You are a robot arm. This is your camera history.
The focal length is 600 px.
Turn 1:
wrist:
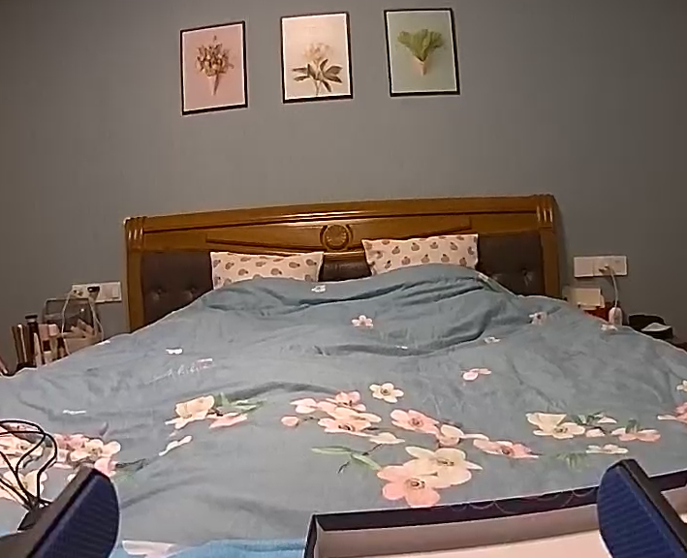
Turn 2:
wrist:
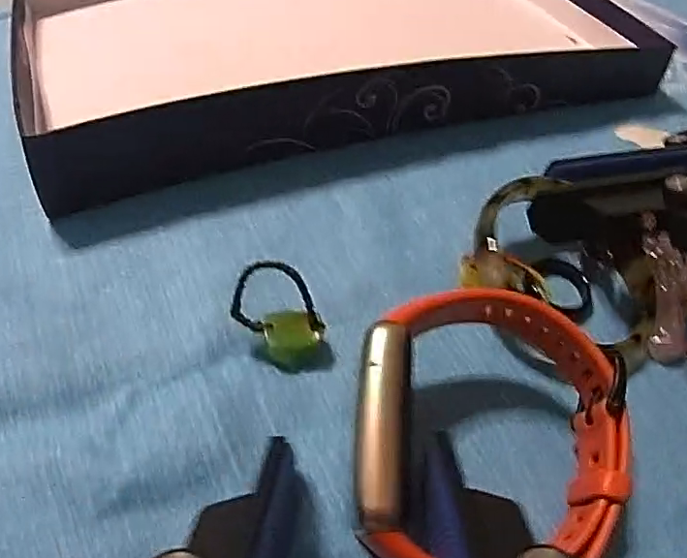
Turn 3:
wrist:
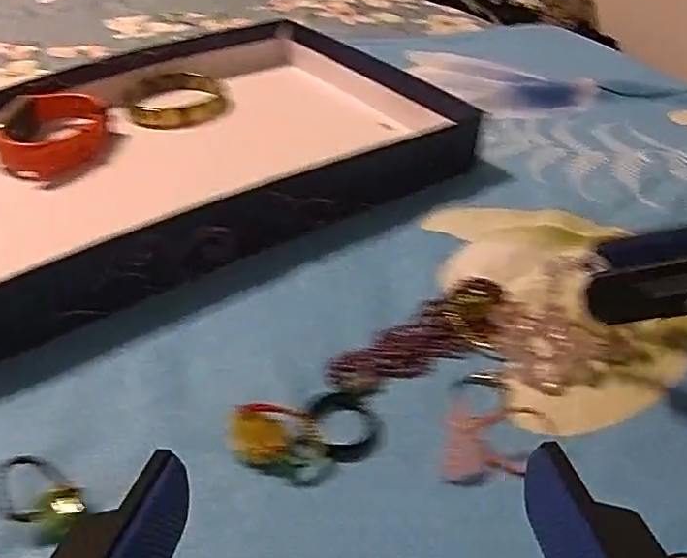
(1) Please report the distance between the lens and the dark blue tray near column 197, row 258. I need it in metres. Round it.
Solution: 0.2 m
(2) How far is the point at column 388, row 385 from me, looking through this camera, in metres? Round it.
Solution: 0.2 m
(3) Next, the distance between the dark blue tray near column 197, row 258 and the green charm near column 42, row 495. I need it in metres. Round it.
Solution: 0.1 m
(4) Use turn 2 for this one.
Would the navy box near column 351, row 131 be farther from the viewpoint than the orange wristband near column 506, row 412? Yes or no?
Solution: Yes
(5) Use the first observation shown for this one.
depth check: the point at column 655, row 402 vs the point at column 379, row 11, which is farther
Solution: The point at column 379, row 11
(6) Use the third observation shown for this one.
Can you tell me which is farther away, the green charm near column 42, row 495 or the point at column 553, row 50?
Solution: The point at column 553, row 50
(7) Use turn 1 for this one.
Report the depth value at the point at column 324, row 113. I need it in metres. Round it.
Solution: 2.4 m
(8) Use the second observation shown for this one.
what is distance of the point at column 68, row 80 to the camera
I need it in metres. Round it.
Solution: 0.2 m
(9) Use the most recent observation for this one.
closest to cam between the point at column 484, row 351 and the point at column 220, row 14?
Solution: The point at column 484, row 351
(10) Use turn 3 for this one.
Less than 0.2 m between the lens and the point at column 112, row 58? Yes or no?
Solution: No
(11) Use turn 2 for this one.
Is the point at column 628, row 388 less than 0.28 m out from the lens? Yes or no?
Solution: Yes
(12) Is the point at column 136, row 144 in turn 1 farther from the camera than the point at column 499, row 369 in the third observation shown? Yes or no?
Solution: Yes
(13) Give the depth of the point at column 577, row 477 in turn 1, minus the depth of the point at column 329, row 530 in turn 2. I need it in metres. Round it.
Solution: 0.5 m
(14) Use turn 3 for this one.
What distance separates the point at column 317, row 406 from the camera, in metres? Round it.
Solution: 0.2 m
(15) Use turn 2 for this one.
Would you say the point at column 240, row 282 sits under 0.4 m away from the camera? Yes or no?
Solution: Yes
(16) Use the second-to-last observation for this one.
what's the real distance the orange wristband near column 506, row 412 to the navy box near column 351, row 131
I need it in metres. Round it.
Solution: 0.1 m
